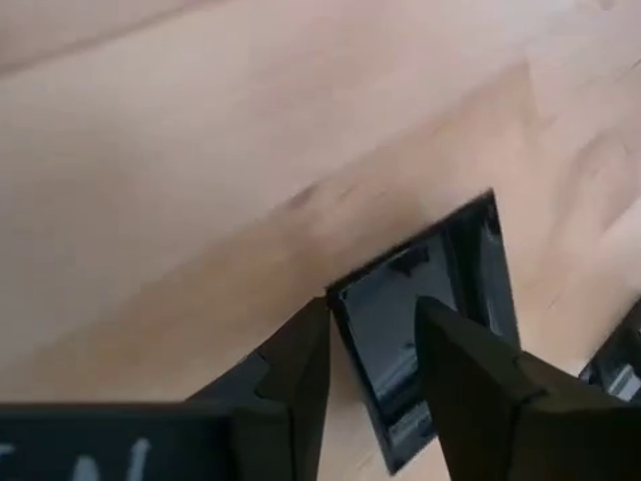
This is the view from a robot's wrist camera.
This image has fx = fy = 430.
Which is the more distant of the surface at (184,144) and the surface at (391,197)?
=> surface at (391,197)
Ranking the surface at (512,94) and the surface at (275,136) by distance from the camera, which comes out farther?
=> surface at (512,94)
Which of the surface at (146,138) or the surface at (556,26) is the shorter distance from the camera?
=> surface at (146,138)
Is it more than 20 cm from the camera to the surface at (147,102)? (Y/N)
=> N
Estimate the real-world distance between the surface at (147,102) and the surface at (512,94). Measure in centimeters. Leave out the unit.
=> 12.0
